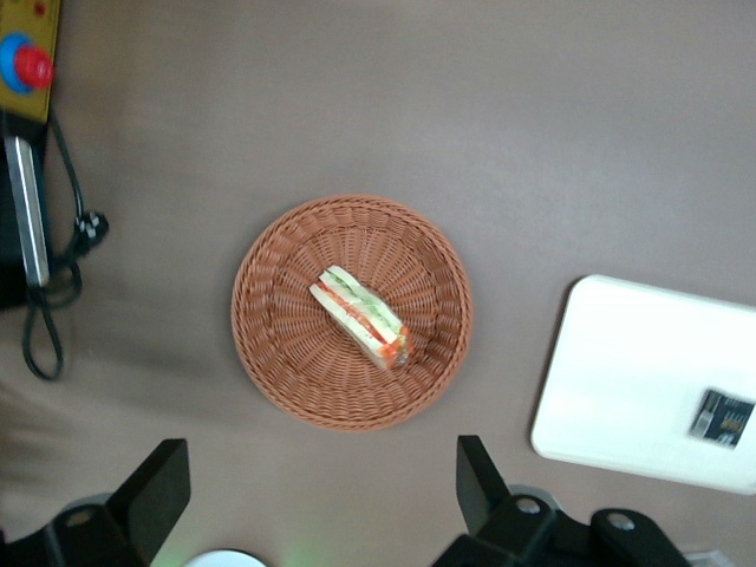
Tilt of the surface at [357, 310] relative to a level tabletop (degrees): 49
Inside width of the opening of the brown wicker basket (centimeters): 27.5
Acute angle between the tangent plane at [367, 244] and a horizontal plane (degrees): 2
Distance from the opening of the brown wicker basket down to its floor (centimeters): 4.2
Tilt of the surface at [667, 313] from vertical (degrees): 90
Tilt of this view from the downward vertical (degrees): 8
